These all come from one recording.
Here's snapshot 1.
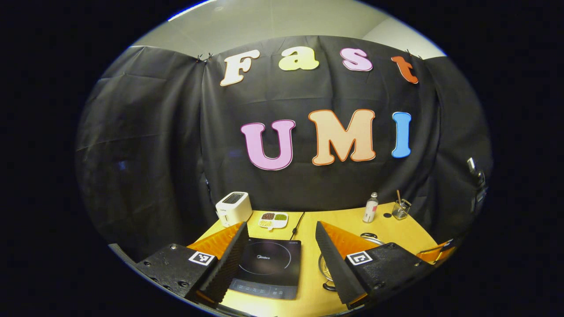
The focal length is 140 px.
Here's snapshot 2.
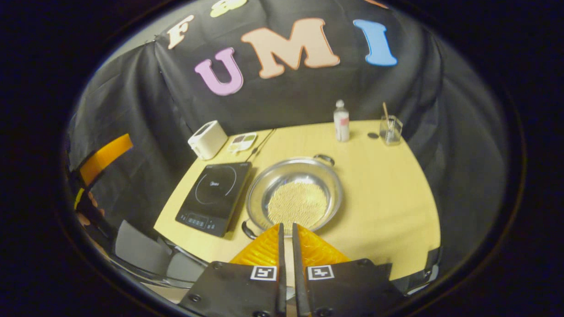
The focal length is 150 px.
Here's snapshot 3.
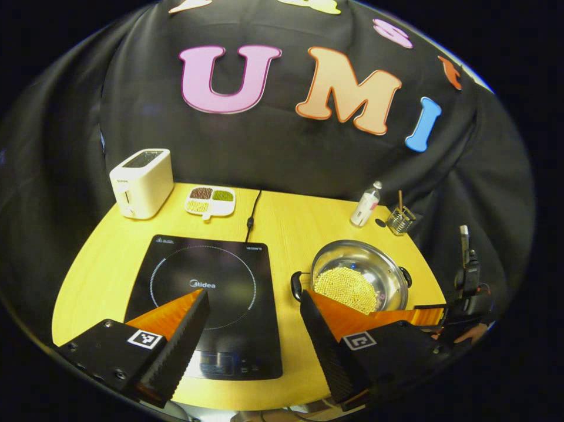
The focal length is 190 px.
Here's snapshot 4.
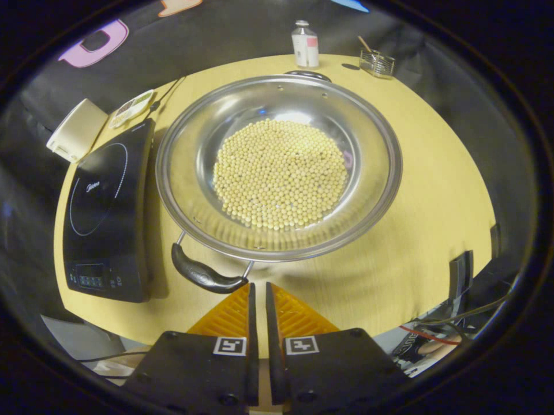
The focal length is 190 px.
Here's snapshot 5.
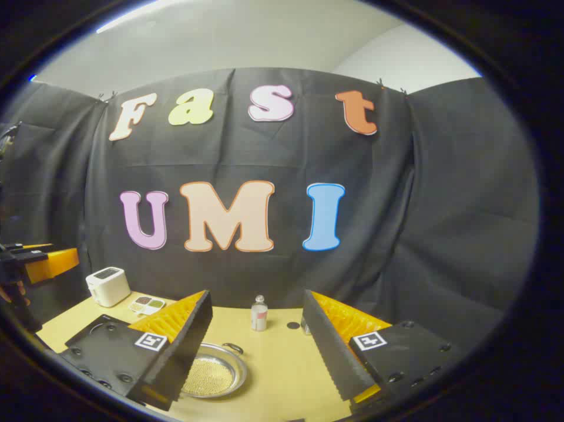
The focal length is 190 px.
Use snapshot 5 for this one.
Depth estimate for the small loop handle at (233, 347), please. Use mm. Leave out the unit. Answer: 478
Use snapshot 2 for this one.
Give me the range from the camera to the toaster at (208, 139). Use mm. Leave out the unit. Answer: 752
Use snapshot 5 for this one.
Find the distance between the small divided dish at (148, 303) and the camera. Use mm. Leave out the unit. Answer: 618
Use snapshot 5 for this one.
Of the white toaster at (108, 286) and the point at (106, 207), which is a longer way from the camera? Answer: point at (106, 207)
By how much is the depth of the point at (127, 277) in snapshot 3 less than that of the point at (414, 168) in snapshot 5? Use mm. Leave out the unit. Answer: 494
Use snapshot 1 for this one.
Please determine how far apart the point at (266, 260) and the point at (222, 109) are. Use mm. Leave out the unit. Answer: 909
